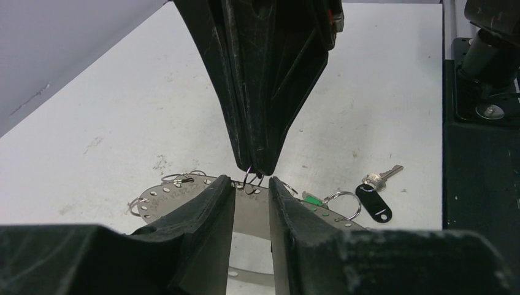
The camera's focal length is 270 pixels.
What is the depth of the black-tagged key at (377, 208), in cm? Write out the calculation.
Physical span ≈ 4.8 cm
Edges: (359, 185), (387, 221)
Apparent span = √((387 - 359)² + (221 - 185)²) = 46 px
Distance from the camera = focal length · physical span / apparent span = 270 · 4.8 / 46 = 28.2 cm
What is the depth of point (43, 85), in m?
0.579
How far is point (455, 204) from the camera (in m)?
0.278
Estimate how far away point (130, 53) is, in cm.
61.7
